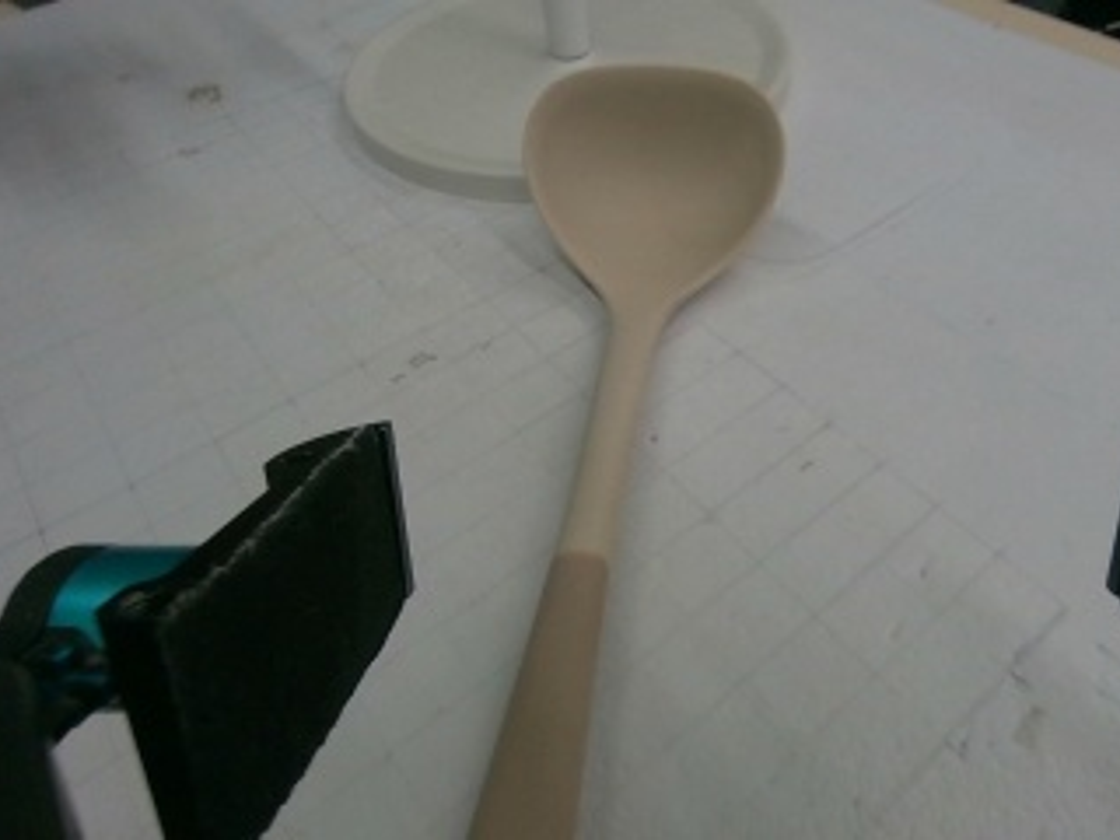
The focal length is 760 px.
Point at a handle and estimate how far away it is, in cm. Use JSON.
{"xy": [533, 782], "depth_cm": 15.7}
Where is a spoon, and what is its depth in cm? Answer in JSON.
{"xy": [652, 138], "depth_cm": 26.7}
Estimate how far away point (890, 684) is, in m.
0.174
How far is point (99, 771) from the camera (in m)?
0.167
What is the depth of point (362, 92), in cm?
34.6
